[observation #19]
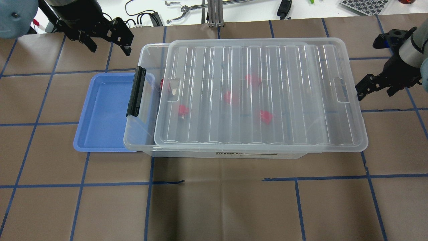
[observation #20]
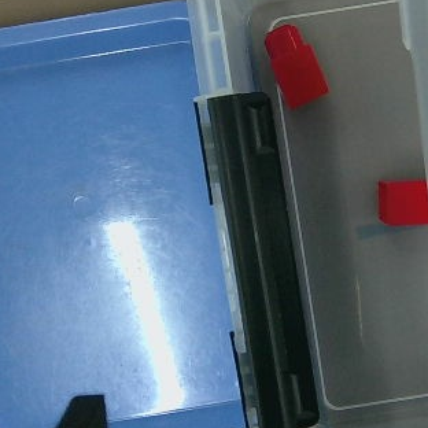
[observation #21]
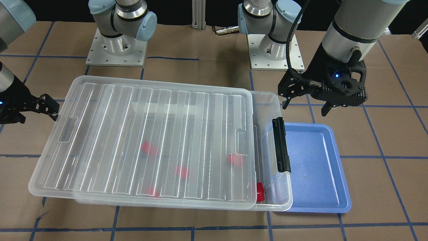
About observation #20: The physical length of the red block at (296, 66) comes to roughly 2.3 inches.
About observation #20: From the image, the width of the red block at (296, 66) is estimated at 1.3 inches.
